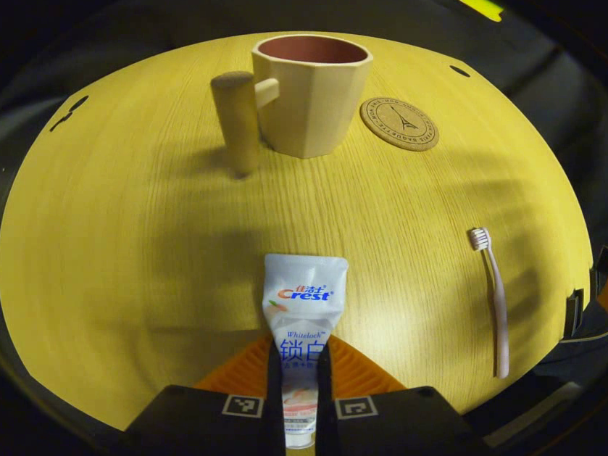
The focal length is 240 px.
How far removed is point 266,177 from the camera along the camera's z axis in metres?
0.180

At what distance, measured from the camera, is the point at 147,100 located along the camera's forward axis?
207mm

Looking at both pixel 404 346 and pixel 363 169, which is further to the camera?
pixel 363 169

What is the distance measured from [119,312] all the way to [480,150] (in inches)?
16.98

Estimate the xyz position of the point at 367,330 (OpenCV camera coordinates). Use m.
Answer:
(0.047, 0.084, 0.149)

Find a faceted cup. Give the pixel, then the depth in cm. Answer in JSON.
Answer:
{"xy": [311, 104], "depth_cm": 12.8}

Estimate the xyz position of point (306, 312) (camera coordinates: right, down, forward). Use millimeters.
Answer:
(1, 54, 122)

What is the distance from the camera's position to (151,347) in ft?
0.425

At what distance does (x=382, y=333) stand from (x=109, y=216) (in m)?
0.261

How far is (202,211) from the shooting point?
0.550 feet

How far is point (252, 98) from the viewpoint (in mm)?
102

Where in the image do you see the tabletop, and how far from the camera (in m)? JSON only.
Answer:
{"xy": [130, 209], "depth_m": 0.163}

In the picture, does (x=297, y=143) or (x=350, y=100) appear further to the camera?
(x=297, y=143)

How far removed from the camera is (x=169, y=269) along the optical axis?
15.2 centimetres

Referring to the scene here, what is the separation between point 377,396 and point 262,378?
52mm

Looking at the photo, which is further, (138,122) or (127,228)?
(138,122)

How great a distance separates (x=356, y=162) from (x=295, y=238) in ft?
0.306

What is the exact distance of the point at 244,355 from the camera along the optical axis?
0.104m

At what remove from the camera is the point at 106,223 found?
0.157 metres
